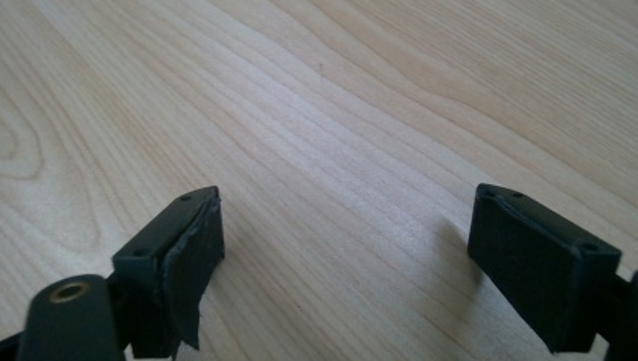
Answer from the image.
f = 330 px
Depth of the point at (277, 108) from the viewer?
It's roughly 13.1 cm from the lens.
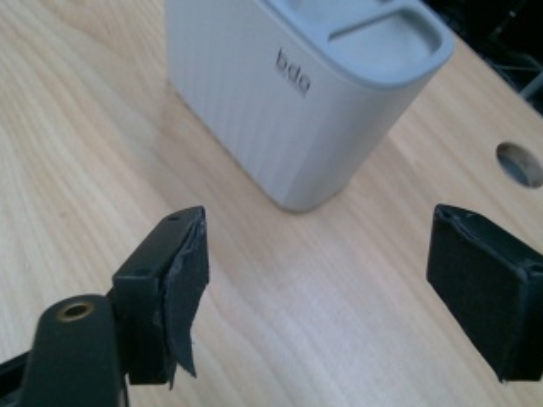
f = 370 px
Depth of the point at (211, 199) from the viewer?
It's roughly 22.5 cm from the lens.
